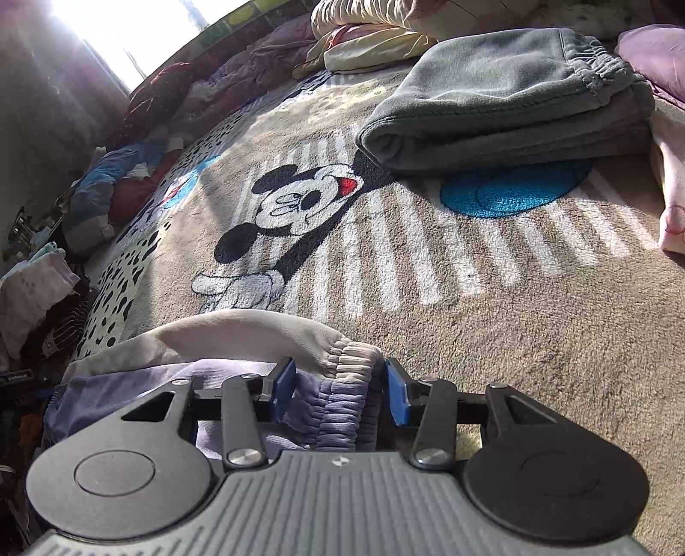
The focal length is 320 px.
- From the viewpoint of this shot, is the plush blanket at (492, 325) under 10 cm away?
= No.
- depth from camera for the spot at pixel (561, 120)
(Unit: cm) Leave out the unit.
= 15.5
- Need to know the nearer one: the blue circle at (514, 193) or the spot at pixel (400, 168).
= blue circle at (514, 193)
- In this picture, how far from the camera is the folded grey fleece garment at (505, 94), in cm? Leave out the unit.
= 17.8
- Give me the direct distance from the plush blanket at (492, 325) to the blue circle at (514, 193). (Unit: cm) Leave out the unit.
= 10.0
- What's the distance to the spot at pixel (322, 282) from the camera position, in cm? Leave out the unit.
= 22.0
